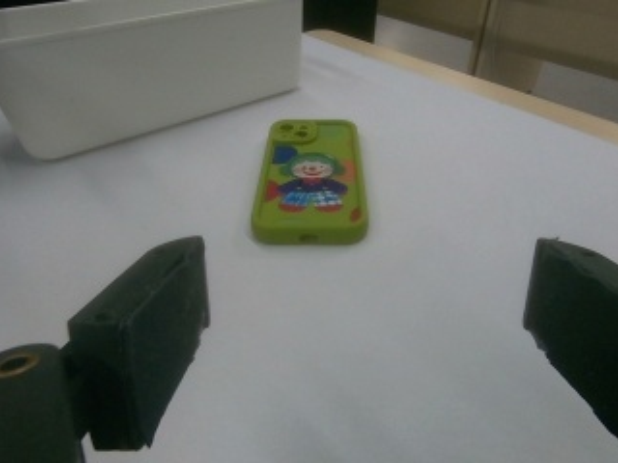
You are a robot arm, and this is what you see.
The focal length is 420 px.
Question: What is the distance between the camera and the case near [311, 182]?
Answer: 302 mm.

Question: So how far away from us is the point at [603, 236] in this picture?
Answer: 268 mm.

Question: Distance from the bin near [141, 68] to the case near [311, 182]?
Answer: 176 mm.

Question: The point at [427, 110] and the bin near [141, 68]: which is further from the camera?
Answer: The point at [427, 110].

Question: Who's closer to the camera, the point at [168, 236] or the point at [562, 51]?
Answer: The point at [168, 236].

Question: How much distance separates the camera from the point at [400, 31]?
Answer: 2024 mm.

